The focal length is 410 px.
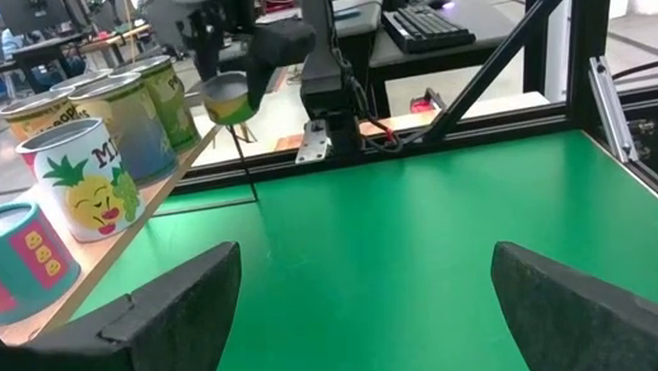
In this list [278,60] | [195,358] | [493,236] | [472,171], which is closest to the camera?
[195,358]

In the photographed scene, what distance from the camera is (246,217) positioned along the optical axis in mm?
594

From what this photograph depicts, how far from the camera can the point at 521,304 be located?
0.092 metres

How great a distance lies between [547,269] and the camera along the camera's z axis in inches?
3.36

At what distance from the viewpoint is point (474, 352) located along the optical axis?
339 millimetres

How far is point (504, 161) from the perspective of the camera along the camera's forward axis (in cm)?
57.4

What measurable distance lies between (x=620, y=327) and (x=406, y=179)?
530mm

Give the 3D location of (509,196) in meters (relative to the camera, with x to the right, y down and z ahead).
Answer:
(0.222, 0.014, 0.503)

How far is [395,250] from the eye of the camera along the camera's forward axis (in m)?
0.467

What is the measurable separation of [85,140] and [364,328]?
0.923ft

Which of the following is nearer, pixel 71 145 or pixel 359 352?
pixel 71 145

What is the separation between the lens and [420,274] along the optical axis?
42.6 centimetres

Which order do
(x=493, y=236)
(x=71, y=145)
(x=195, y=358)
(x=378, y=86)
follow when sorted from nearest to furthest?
(x=195, y=358), (x=71, y=145), (x=493, y=236), (x=378, y=86)

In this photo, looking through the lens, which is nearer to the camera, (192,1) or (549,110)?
(192,1)

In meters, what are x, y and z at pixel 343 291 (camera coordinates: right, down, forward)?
(0.015, 0.110, 0.430)

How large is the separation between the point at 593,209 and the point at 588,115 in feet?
0.655

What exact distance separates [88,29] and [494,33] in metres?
3.869

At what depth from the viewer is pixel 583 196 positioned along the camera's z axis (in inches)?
18.62

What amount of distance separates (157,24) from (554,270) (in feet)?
1.265

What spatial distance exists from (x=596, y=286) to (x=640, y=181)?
0.505 metres

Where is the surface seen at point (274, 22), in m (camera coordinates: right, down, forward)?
(-0.053, -0.159, 0.401)

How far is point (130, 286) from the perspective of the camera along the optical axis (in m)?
0.514

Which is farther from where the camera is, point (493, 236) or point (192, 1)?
point (493, 236)
